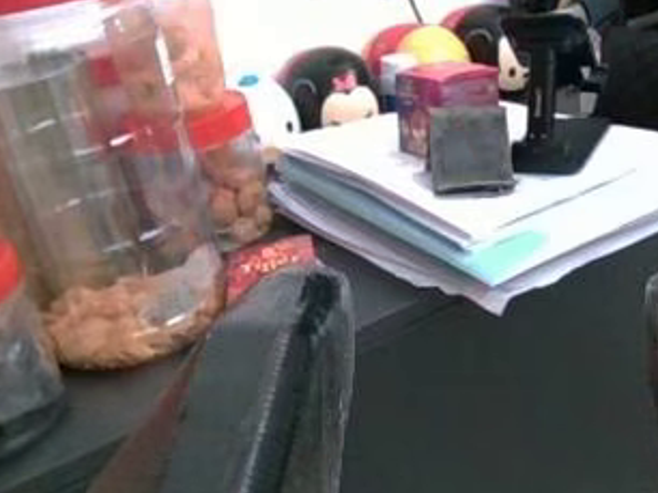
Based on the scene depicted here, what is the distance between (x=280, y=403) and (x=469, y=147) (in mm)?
576

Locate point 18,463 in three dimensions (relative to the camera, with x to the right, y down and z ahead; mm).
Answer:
(-176, 124, 525)

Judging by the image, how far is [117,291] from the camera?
0.60 metres

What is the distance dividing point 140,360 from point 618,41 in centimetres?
53.1

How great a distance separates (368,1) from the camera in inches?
38.74

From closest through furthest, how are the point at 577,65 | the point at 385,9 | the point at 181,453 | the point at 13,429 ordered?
the point at 181,453, the point at 13,429, the point at 577,65, the point at 385,9

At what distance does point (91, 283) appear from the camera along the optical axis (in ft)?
1.95

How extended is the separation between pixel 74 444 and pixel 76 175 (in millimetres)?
165

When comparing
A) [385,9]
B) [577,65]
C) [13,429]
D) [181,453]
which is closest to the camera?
[181,453]

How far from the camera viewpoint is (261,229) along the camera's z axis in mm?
761

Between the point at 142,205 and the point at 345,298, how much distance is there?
51.4 centimetres

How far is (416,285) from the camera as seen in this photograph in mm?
630

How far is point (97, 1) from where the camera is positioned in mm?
549

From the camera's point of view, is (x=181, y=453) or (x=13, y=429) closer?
(x=181, y=453)

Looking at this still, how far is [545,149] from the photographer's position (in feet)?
2.13

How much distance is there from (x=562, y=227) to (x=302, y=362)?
54.7 centimetres

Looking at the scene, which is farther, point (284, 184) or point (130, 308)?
point (284, 184)

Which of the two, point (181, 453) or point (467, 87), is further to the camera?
point (467, 87)

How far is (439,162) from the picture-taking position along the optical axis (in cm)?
62.9

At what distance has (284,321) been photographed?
0.08 metres

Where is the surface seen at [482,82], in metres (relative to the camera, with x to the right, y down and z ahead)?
(0.121, -0.128, 0.670)

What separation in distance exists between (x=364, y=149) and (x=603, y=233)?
0.23 metres

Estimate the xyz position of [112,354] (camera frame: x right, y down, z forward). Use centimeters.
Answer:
(-14.1, 7.1, 59.7)
